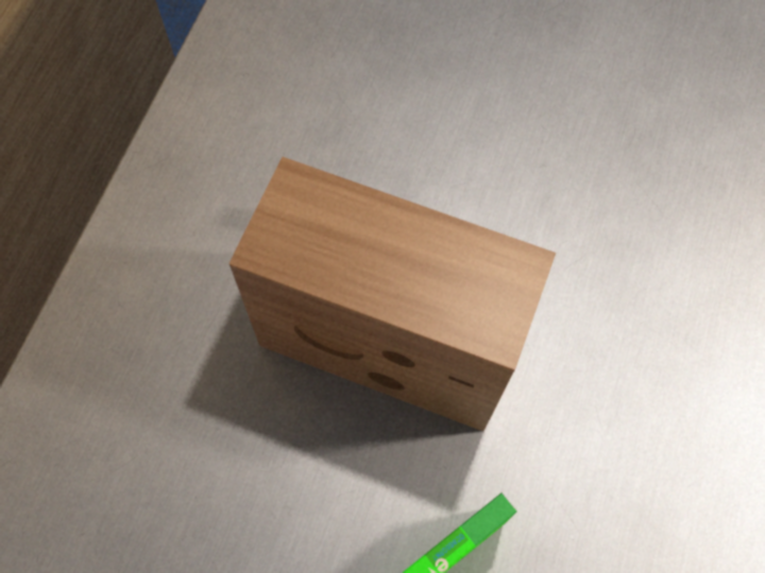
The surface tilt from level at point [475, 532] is 0 degrees.
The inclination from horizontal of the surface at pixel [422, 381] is 90 degrees.
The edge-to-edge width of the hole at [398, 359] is 1.9 centimetres.
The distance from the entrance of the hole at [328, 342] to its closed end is 0.3 centimetres.
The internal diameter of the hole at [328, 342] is 4.2 centimetres.
